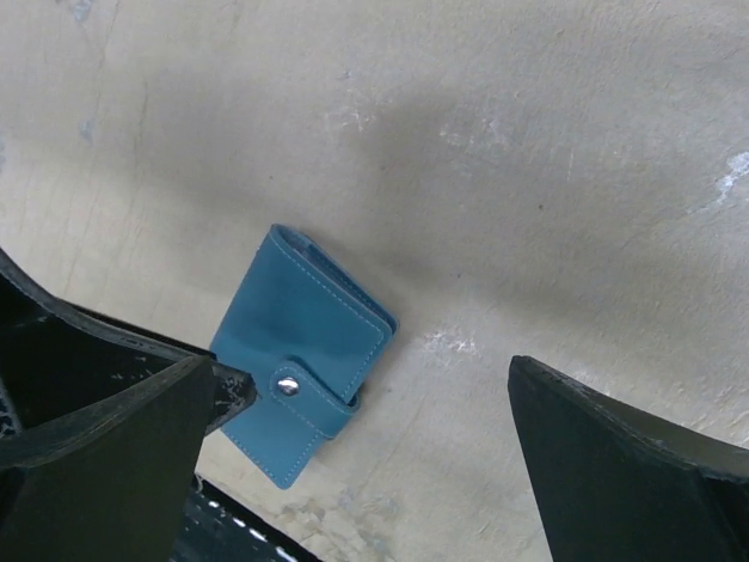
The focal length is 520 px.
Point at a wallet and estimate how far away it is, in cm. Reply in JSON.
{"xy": [307, 331], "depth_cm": 22.8}
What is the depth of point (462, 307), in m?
0.21
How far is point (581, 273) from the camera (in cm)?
18.9
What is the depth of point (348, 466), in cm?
25.5
